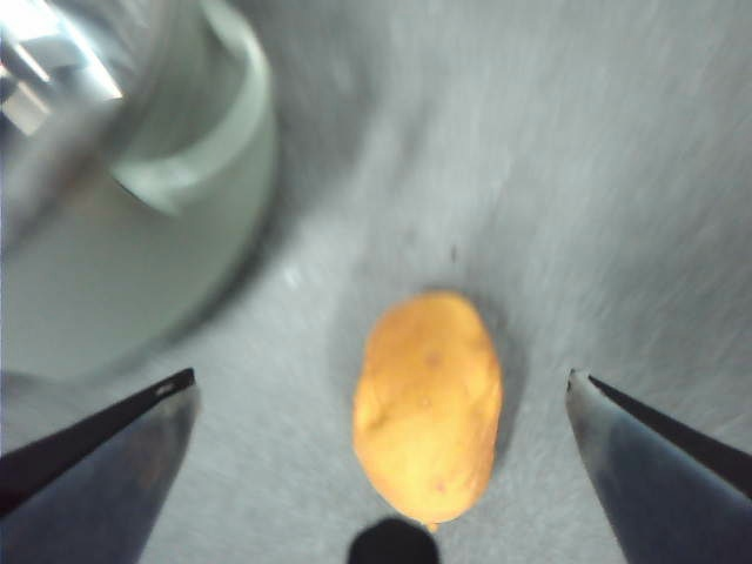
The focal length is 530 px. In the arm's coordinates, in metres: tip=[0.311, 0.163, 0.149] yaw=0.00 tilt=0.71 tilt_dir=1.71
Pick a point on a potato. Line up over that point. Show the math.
Potato: at (429, 405)
Going straight down, the gripper lands at: (404, 409)
Gap right in the picture ≈ 0.010 m
Gap up in the picture ≈ 0.001 m
Picture right, in the arm's axes = (cos(yaw), sin(yaw)) = (cos(0.00), sin(0.00)) = (1.000, 0.000)
Picture up, in the arm's axes = (-sin(yaw), cos(yaw)) = (0.000, 1.000)
Move = gap right × picture right + gap up × picture up = 0.010 × (1.000, 0.000) + 0.001 × (0.000, 1.000) = (0.010, 0.001) m
New position = tip + move = (0.311, 0.163) + (0.010, 0.001) = (0.321, 0.164) m
Length of the move = √(0.010² + 0.001²) = 0.010 m
Already lined up (within 0.02 m)? 0.010 < 0.02, so yes
